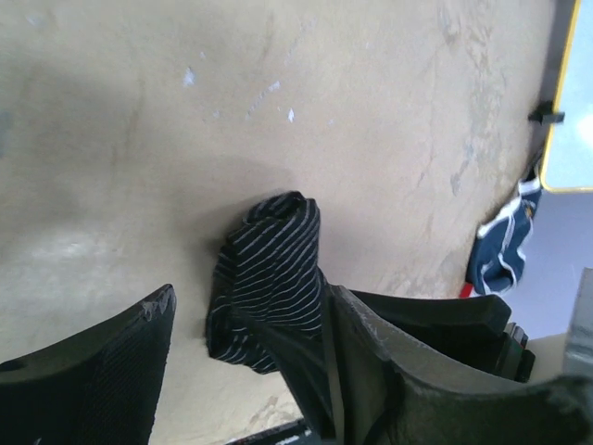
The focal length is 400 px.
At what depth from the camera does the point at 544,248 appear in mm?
713

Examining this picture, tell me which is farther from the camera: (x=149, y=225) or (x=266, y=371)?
(x=266, y=371)

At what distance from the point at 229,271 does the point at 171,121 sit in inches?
3.22

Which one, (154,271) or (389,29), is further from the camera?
(389,29)

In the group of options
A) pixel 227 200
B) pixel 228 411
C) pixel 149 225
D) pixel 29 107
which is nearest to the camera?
pixel 29 107

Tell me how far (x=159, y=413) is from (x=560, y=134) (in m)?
0.602

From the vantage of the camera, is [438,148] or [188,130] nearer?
[188,130]

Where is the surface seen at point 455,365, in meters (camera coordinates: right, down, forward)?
(0.032, 0.029, 0.081)

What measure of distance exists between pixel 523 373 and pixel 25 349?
8.38 inches

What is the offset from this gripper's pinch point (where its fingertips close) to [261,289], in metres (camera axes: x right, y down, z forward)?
(-0.004, 0.010, 0.067)

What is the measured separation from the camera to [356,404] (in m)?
0.105

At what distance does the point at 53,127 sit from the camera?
5.83 inches

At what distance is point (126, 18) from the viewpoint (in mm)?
157

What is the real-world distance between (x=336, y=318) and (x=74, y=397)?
86 millimetres

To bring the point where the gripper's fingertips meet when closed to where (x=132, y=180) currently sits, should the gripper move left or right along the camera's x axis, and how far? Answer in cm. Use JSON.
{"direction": "left", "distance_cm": 6.0}

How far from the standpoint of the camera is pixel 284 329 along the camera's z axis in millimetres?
215

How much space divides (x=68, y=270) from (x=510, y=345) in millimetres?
193

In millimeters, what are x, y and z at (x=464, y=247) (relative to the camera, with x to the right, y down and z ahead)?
(215, 32, 519)

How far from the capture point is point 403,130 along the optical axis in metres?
0.331

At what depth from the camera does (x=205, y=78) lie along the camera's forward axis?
189 mm

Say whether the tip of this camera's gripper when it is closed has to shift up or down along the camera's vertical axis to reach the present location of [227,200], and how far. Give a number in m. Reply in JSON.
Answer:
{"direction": "up", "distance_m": 0.038}

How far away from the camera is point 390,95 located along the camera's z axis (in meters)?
0.305

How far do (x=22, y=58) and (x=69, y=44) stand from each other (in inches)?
0.68

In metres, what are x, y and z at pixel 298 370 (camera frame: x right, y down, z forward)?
(0.001, 0.082, 0.219)

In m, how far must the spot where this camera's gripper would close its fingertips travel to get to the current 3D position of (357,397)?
0.056

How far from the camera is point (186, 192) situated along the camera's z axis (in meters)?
0.199

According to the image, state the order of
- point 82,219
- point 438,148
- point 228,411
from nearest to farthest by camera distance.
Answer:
point 82,219, point 228,411, point 438,148
